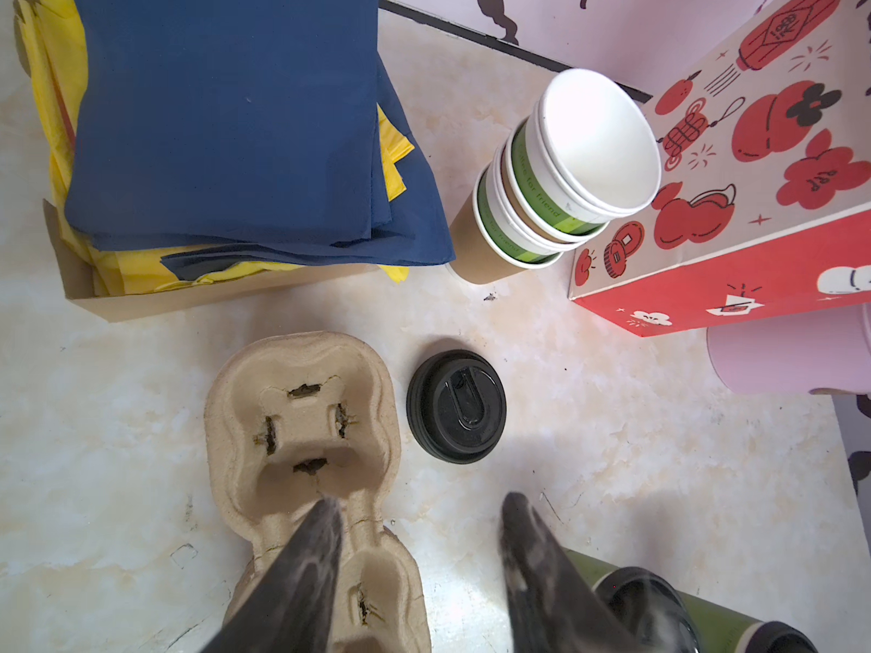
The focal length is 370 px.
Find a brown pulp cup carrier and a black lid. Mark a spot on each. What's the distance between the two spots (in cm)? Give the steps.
Brown pulp cup carrier: at (301, 413), depth ≈ 25.0 cm
Black lid: at (457, 398), depth ≈ 30.2 cm
Offset across the image ≈ 11.3 cm
Depth offset = 30.2 − 25.0 = 5.2 cm
Straight-line distance = √(offset across the image² + depth offset²) = √(11.3² + 5.2²) = 12.4 cm
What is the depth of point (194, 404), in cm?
26.0
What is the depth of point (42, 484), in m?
0.23
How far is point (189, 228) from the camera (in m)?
0.24
